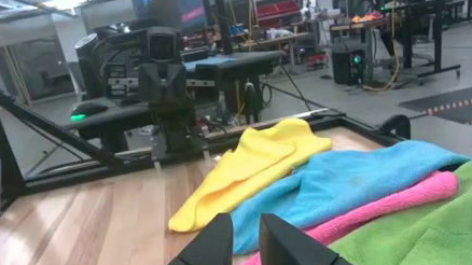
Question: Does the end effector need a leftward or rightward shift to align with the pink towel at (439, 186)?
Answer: right

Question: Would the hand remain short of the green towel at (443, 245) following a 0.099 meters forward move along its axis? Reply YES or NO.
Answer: YES.

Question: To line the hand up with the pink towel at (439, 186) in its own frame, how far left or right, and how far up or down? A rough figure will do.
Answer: Move 25 centimeters to the right and 11 centimeters down.

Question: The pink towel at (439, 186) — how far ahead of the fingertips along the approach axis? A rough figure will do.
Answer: About 27 centimeters along the axis.

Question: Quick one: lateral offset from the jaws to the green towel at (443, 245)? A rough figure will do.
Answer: Should be 20 centimeters to the right.

